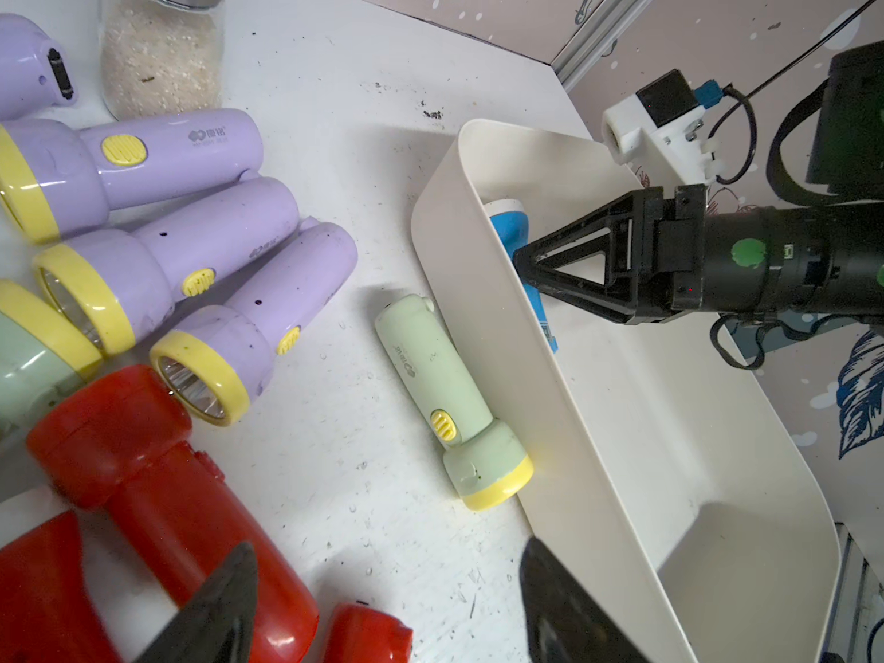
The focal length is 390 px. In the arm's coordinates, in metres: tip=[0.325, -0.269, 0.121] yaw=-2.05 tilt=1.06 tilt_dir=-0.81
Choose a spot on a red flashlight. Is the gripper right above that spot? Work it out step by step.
Red flashlight: pixel (368, 650)
Where the gripper would land: (290, 557)
Offset right in the picture ≈ 0.034 m
Offset up in the picture ≈ -0.032 m
Picture right, in the arm's axes = (cos(yaw), sin(yaw)) = (cos(-2.05), sin(-2.05)) = (-0.461, -0.887)
Picture up, in the arm's axes = (-sin(yaw), cos(yaw)) = (0.887, -0.461)
Move = offset right × picture right + offset up × picture up = 0.034 × (-0.461, -0.887) + (-0.032) × (0.887, -0.461) = (-0.044, -0.015) m
Goal = tip + move = (0.325, -0.269) + (-0.044, -0.015) = (0.281, -0.284) m
Length of the move = √((-0.044)² + (-0.015)²) = 0.046 m
Lined up (within 0.02 m)? 0.046 ≥ 0.02, so no
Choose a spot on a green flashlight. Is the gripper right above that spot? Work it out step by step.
Green flashlight: pixel (490, 468)
Where the gripper would land: (290, 557)
Offset right in the picture ≈ 0.100 m
Offset up in the picture ≈ 0.039 m
Picture right, in the arm's axes = (cos(yaw), sin(yaw)) = (cos(-2.05), sin(-2.05)) = (-0.461, -0.887)
Picture up, in the arm's axes = (-sin(yaw), cos(yaw)) = (0.887, -0.461)
Move = offset right × picture right + offset up × picture up = 0.100 × (-0.461, -0.887) + 0.039 × (0.887, -0.461) = (-0.012, -0.107) m
Goal = tip + move = (0.325, -0.269) + (-0.012, -0.107) = (0.313, -0.376) m
Length of the move = √((-0.012)² + (-0.107)²) = 0.108 m
Lined up (within 0.02 m)? 0.108 ≥ 0.02, so no
